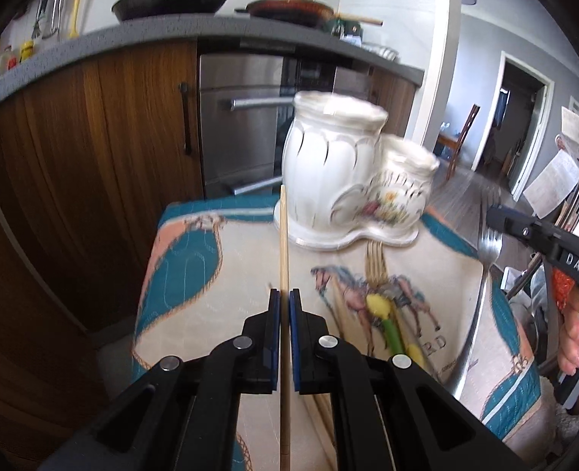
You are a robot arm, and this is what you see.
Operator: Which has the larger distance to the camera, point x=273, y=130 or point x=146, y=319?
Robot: Point x=273, y=130.
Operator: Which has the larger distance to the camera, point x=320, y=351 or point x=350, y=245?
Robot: Point x=350, y=245.
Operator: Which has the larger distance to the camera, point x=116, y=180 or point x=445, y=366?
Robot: Point x=116, y=180.
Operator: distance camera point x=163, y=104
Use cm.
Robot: 32.9 centimeters.
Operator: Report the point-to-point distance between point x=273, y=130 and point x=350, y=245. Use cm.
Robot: 39.7 centimeters.
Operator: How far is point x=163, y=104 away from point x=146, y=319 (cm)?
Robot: 36.7 centimeters.
